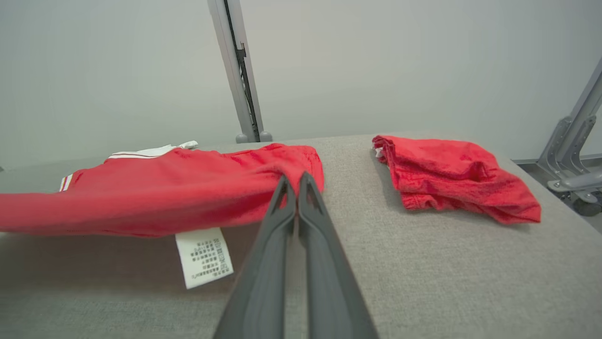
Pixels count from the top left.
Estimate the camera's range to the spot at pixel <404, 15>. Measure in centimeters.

57

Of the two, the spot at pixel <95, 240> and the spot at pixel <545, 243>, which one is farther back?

spot at pixel <95, 240>

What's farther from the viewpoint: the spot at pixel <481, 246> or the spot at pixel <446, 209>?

spot at pixel <446, 209>

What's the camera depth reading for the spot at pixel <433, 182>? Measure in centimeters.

24

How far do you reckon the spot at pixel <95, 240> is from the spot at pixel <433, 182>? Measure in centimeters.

38

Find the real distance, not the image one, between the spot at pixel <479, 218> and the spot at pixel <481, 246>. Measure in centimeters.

4

